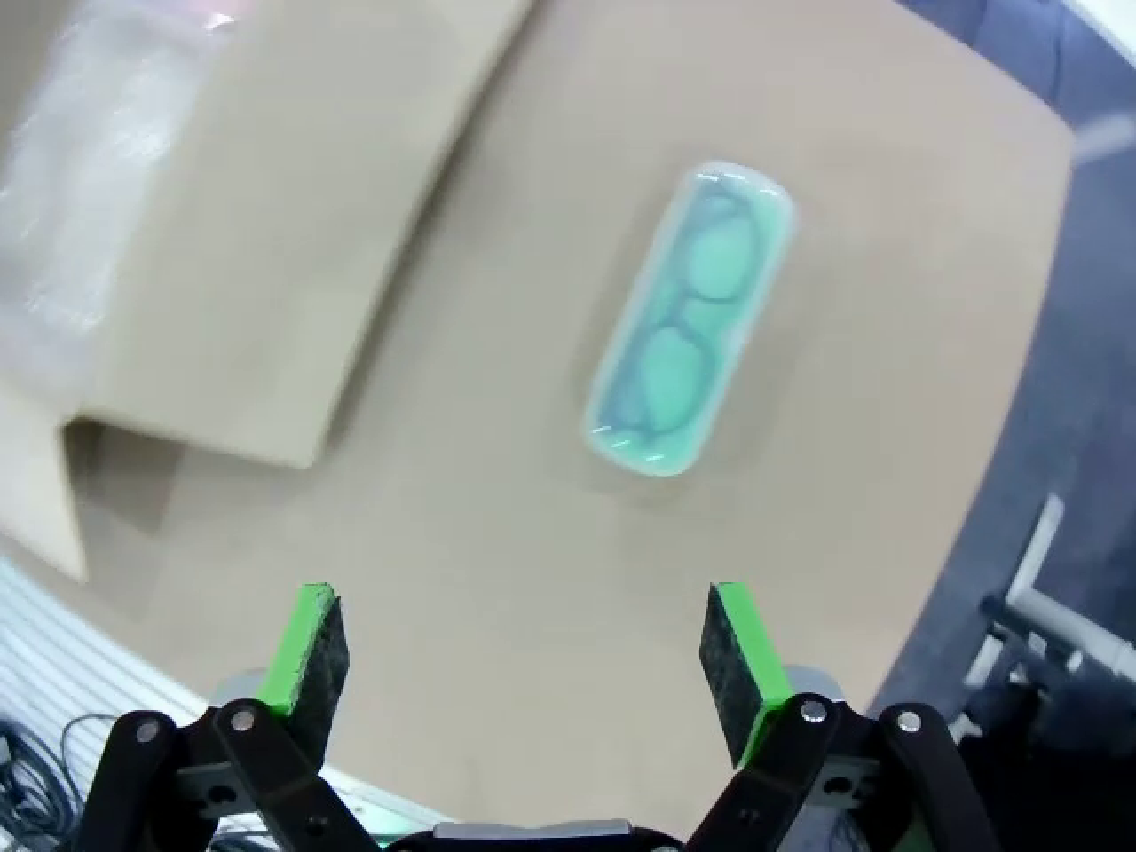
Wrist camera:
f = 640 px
### The mint case width? (Unit: centimetres) Answer in a sentence.
In reality, the mint case is 6.5 cm wide.

### Can you tell how far the mint case is from the camera? (Unit: centimetres) Answer in a sentence.
The mint case is at a depth of 31.8 cm.

